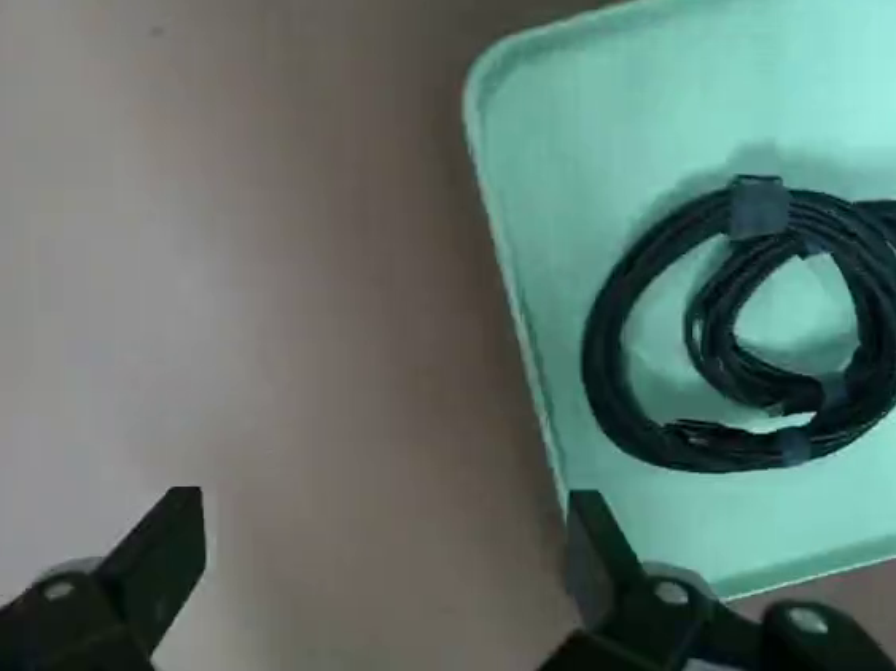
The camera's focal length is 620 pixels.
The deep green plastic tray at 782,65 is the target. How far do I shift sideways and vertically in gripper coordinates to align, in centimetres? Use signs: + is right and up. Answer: 18.9, 14.8
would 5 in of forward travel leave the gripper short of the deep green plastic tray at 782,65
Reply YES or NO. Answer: YES.
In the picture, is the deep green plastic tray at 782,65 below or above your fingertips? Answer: Above.
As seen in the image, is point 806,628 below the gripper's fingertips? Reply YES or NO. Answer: YES.
